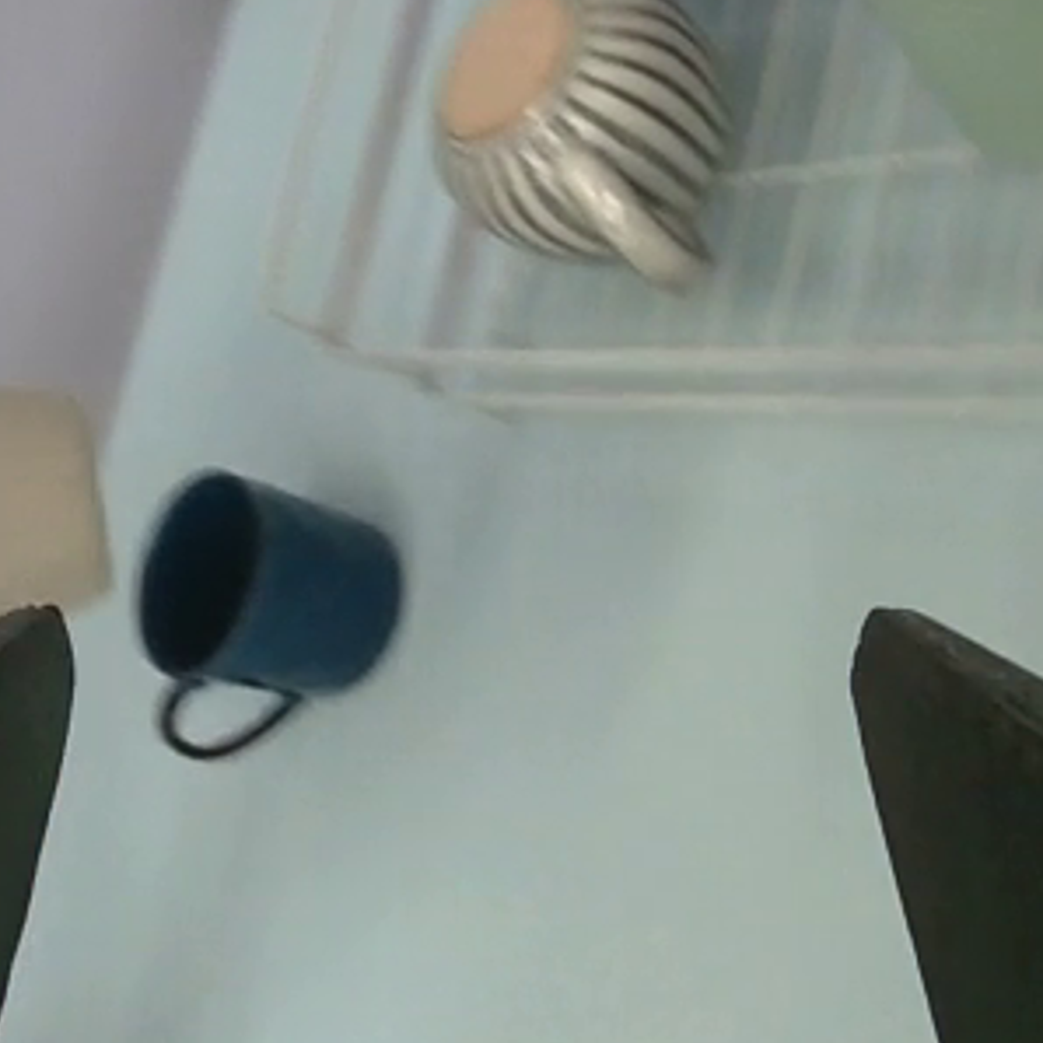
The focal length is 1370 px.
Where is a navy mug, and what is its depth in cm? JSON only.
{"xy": [271, 589], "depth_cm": 54.5}
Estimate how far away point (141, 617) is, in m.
0.595
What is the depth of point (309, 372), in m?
0.696
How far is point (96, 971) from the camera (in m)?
0.695
